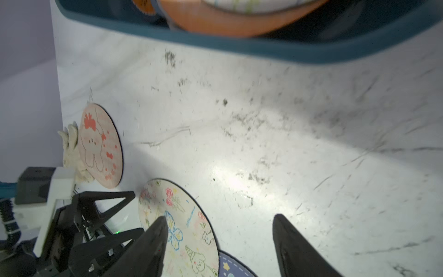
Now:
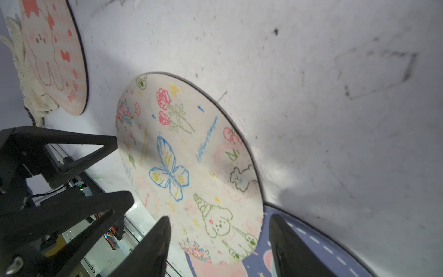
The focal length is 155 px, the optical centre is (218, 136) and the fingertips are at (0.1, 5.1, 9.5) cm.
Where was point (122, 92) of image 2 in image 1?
[145, 183]
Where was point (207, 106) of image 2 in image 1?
[190, 201]
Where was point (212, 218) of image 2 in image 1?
[195, 260]
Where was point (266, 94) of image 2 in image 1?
[214, 200]
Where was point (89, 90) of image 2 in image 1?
[122, 176]
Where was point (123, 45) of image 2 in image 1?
[149, 162]
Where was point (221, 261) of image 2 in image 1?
out of view
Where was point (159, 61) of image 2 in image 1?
[167, 175]
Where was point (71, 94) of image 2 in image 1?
[108, 175]
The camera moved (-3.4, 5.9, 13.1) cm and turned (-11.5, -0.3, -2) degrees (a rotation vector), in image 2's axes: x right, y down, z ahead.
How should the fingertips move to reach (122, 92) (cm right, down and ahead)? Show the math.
Match in image 1: (145, 183)
Lens distortion: small, but non-square pixels can throw off triangulation
Depth ≈ 15.6 cm
Right of the camera ≈ -9.6 cm
Down from the camera ≈ -4.1 cm
Offset = (right, down, depth) - fingertips = (-9.6, -4.1, 15.6) - (0.1, 5.1, 9.5) = (-9.7, -9.2, 6.1) cm
Between the fingers? no
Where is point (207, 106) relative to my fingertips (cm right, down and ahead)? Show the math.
Match in image 1: (190, 201)
Lens distortion: small, but non-square pixels can throw off triangulation
Depth ≈ 10.8 cm
Right of the camera ≈ -0.8 cm
Down from the camera ≈ -1.9 cm
Offset = (right, down, depth) - fingertips = (-0.8, -1.9, 10.8) - (0.1, 5.1, 9.5) = (-0.9, -7.0, 1.3) cm
Between the fingers? no
